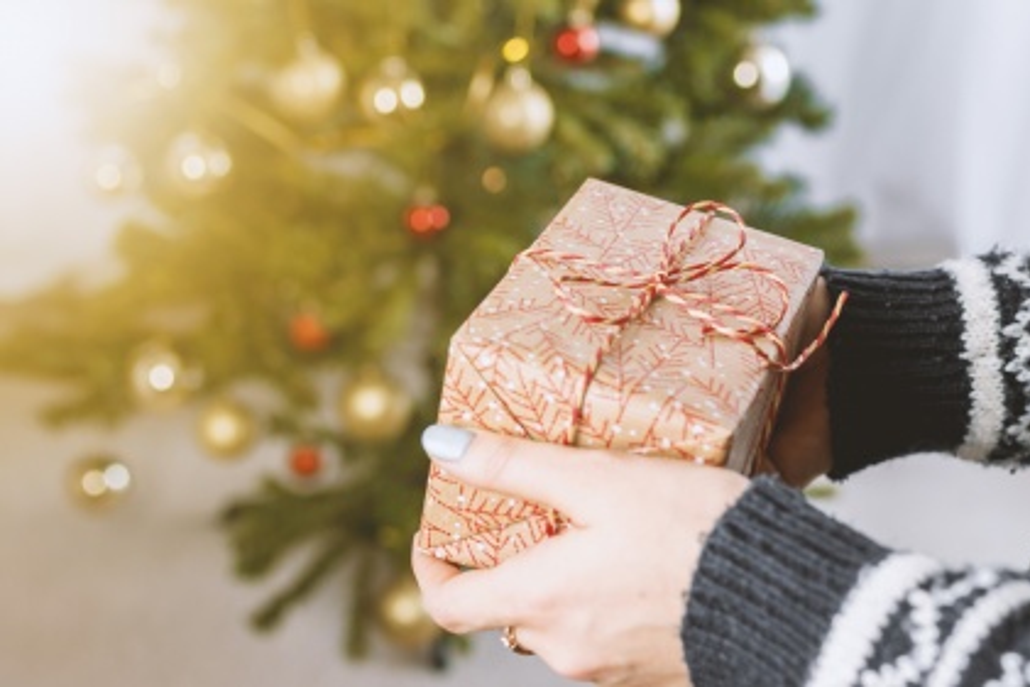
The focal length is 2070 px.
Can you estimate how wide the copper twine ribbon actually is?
4.9 inches
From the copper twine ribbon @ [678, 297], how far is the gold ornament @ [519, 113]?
21.0 inches
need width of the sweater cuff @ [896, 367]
3.2 inches
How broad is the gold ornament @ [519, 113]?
2.2 inches
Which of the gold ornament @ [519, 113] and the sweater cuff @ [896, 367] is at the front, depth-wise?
the sweater cuff
